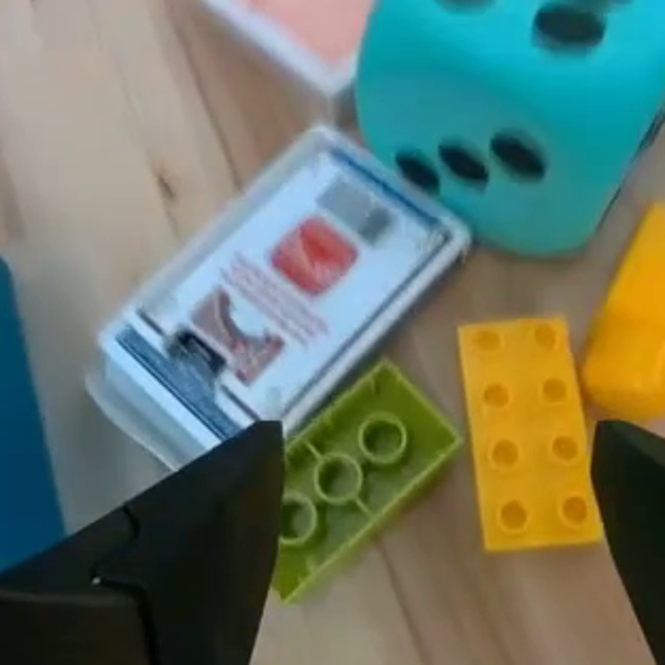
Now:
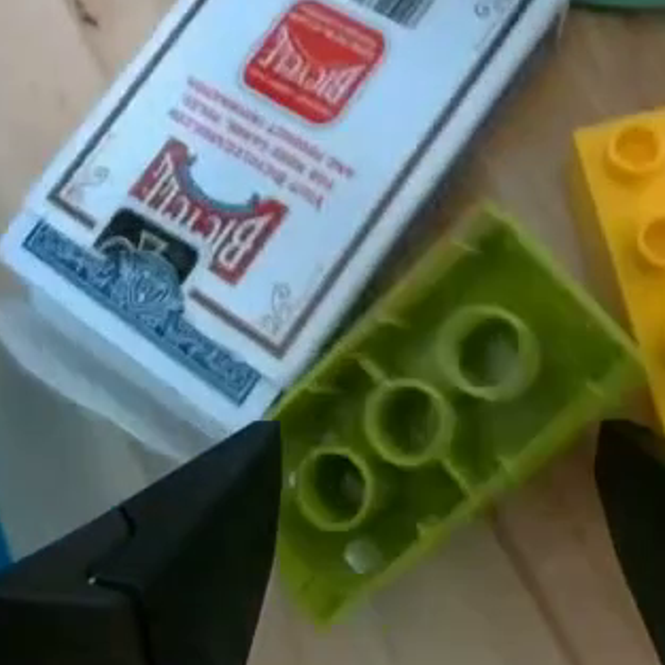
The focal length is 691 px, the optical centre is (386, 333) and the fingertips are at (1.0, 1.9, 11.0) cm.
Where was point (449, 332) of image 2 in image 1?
[361, 426]
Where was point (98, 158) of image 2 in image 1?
[171, 292]
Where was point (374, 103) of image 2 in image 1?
[346, 289]
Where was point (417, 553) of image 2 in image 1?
[335, 559]
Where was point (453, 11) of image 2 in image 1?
[400, 243]
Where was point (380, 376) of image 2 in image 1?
[318, 454]
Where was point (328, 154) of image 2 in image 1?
[314, 314]
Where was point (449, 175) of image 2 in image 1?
[384, 337]
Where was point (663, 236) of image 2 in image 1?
[495, 394]
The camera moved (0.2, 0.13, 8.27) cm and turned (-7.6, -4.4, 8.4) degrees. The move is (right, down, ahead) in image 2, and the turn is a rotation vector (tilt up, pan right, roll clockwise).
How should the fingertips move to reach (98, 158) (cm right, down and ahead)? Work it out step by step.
Same point in image 1: (171, 292)
Lens distortion: small
Corrected for the turn = (171, 292) rotated by (7.6, 4.4, -8.4) degrees = (215, 229)
Disparity in x = 215 - 98 = 117 px
Pixels from centre = 215 - 386 = -171 px
Depth = (focal length · move right - pixels from centre · move ahead) / disparity = (691 · 0.2 - (-171) · 8.27) / 117 = (138.2 - (-1414.17)) / 117 = 1552.37 / 117 = 13.3 cm
Right of the camera = (x - centre x) · depth / focal length = (98 - 386) · 13.3 / 691 = -5.5 cm
Down from the camera = (y - centre y) · depth / focal length = (158 - 333) · 13.3 / 691 = -3.4 cm
Offset = (right, down, depth) - fingertips = (-5.5, -3.4, 13.3) - (1.0, 1.9, 11.0) = (-6.5, -5.3, 2.3) cm
Between the fingers? no
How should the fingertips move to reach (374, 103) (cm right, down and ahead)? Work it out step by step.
Same point in image 1: (346, 289)
Lens distortion: small
Corrected for the turn = (346, 289) rotated by (7.6, 4.4, -8.4) degrees = (386, 199)
Disparity in y = 199 - 103 = 96 px
Pixels from centre = 199 - 333 = -134 px
Depth = (focal length · move down - pixels from centre · move ahead) / disparity = (691 · 0.13 - (-134) · 8.27) / 96 = (89.83 - (-1108.18)) / 96 = 1198.01 / 96 = 12.5 cm
Right of the camera = (x - centre x) · depth / focal length = (374 - 386) · 12.5 / 691 = -0.2 cm
Down from the camera = (y - centre y) · depth / focal length = (103 - 333) · 12.5 / 691 = -4.2 cm
Offset = (right, down, depth) - fingertips = (-0.2, -4.2, 12.5) - (1.0, 1.9, 11.0) = (-1.2, -6.1, 1.5) cm
Between the fingers? no
